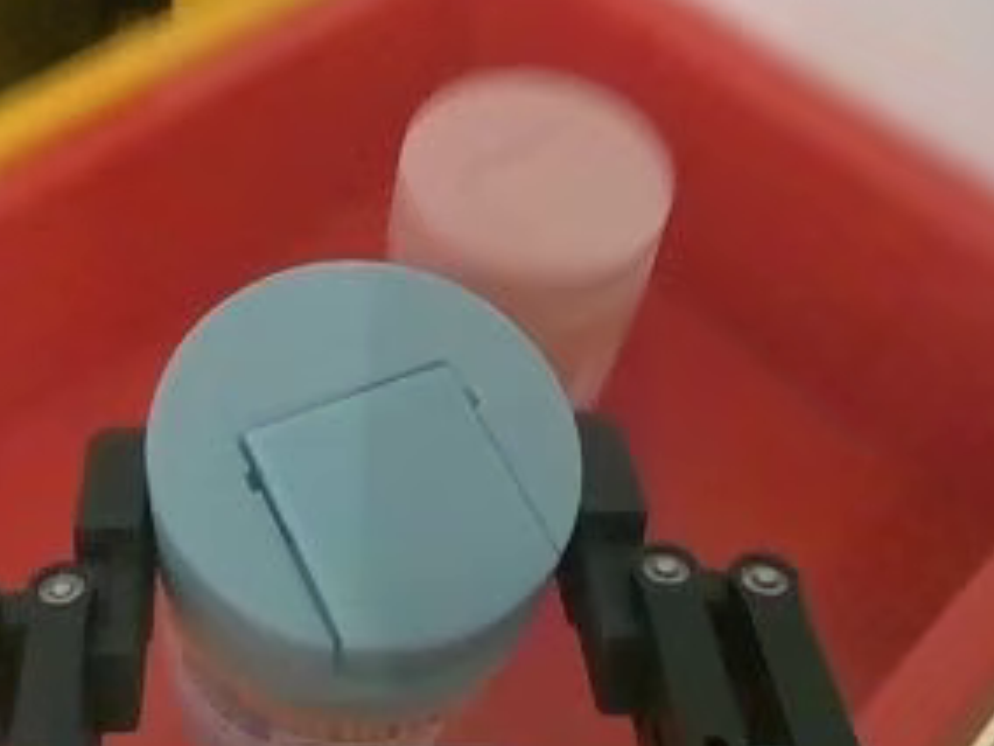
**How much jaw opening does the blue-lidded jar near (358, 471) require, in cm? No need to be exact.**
Close to 5 cm.

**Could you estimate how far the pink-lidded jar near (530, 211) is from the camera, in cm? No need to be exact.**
24 cm from the camera.

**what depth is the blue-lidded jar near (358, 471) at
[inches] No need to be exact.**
About 6 in from the camera.

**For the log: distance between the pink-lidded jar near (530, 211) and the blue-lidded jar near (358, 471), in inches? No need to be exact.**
My estimate is 4 in.

